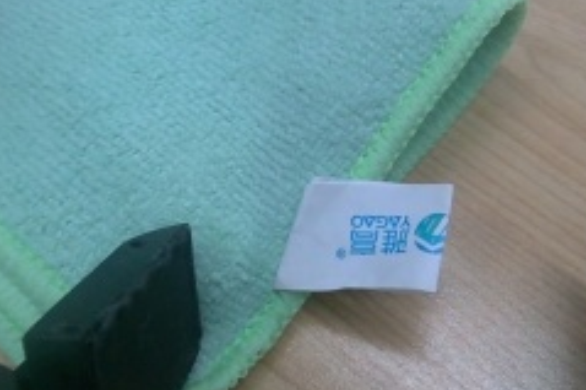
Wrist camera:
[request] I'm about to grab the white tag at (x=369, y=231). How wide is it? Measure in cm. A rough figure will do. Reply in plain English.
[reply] The span of the white tag at (x=369, y=231) from edge to edge is 2cm.
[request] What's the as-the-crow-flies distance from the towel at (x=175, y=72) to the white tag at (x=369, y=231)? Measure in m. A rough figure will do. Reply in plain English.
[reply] The estimated distance from the white tag at (x=369, y=231) to the towel at (x=175, y=72) is 0.05m.
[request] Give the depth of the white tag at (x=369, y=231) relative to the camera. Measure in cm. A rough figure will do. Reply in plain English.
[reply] The range from the camera to the white tag at (x=369, y=231) is 9cm.
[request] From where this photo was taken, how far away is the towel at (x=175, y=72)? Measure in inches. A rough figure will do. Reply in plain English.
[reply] The camera is separated from the towel at (x=175, y=72) by 4in.
